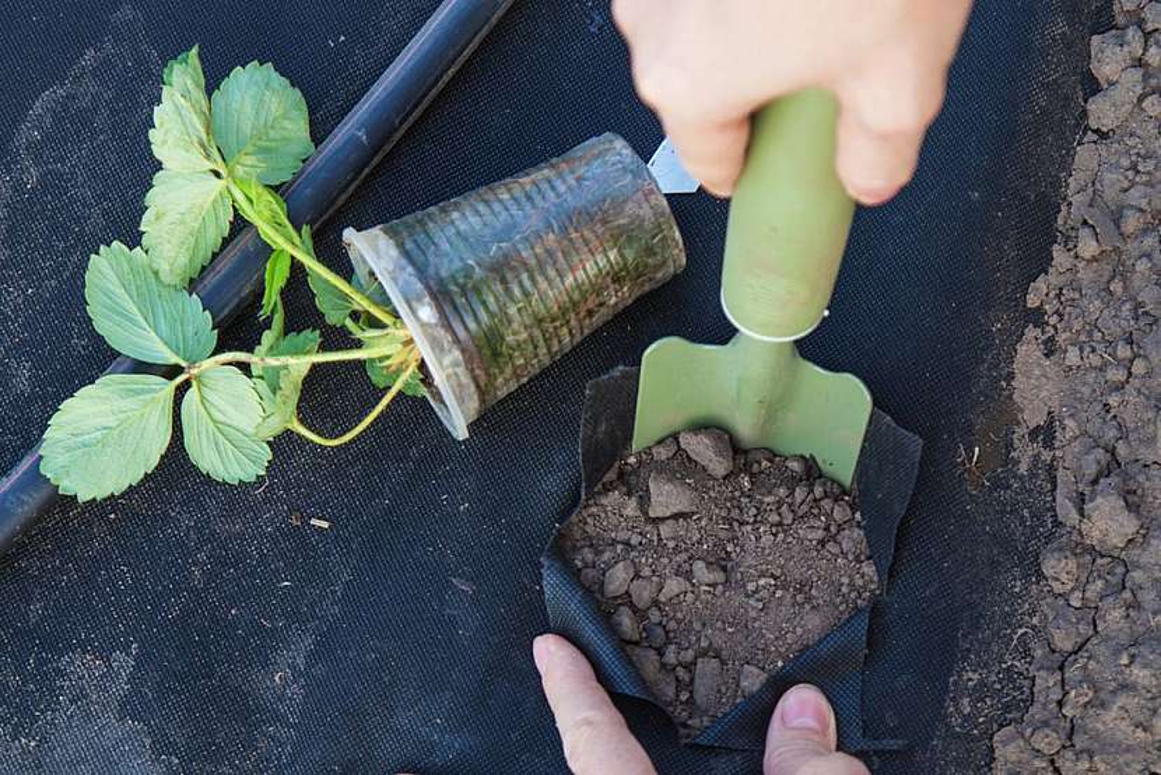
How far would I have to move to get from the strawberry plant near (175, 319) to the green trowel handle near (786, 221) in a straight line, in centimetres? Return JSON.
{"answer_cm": 22.3}
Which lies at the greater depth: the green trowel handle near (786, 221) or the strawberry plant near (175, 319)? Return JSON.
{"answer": "strawberry plant"}
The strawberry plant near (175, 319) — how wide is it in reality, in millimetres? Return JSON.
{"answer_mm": 148}
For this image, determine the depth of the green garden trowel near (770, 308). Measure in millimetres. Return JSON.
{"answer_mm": 479}
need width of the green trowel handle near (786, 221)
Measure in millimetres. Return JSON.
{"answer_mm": 31}
